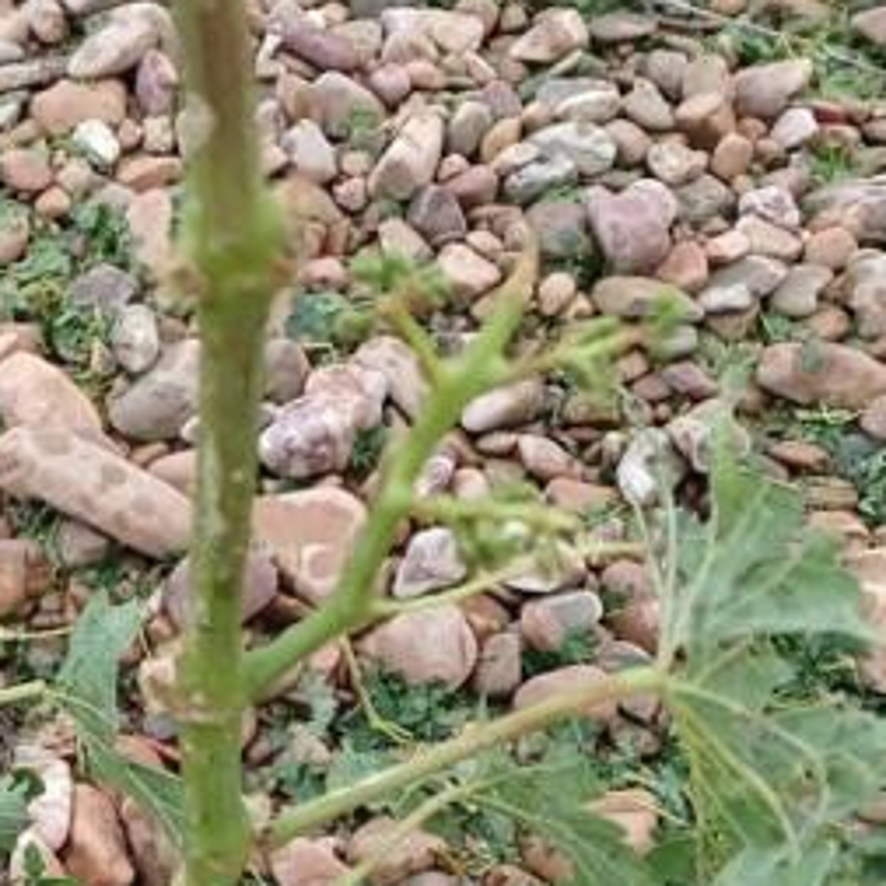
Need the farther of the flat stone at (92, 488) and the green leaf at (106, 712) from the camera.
Between the green leaf at (106, 712) and the flat stone at (92, 488), the one that lies farther from the camera is the flat stone.
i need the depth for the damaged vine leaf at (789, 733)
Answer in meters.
Along the camera's viewing axis, the damaged vine leaf at (789, 733) is 0.680m out.
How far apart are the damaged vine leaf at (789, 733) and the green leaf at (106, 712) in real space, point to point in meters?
Measured in 3D, the distance from the damaged vine leaf at (789, 733) to the green leaf at (106, 712) is 0.219m.
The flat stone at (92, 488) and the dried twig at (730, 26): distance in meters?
From the flat stone at (92, 488) to the dried twig at (730, 26) it is 0.427m.
